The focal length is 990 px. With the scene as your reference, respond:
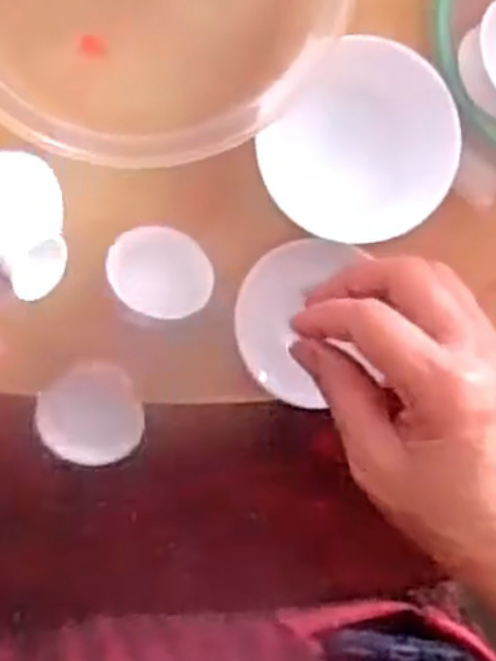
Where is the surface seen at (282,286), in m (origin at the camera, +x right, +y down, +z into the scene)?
(0.015, -0.020, 0.448)

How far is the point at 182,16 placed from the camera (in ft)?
1.450

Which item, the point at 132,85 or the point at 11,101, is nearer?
the point at 11,101

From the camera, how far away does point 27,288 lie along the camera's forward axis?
1.217 ft

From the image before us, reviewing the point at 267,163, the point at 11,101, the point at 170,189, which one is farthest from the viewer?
the point at 170,189

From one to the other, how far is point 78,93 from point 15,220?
9.4 centimetres

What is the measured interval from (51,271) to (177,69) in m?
0.126

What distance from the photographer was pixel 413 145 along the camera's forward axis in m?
0.420

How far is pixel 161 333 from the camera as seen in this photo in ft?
1.673

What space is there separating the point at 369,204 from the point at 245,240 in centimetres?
11.2

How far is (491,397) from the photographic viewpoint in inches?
14.40

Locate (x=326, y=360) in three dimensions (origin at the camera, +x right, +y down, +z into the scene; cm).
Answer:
(3.1, 1.1, 39.7)

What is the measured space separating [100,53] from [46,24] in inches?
1.09

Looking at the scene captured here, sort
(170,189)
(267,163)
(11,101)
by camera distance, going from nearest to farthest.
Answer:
(11,101)
(267,163)
(170,189)

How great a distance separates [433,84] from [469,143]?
0.050 meters

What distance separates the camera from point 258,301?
0.449 m

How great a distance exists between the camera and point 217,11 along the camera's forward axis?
44.2cm

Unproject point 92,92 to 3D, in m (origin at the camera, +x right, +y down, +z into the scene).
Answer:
(-0.072, -0.110, 0.444)

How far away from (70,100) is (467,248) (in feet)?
0.637

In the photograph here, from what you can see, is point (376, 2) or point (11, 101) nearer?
point (11, 101)

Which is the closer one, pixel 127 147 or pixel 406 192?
pixel 127 147

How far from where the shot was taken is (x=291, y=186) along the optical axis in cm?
41.6

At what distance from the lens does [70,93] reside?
17.37 inches
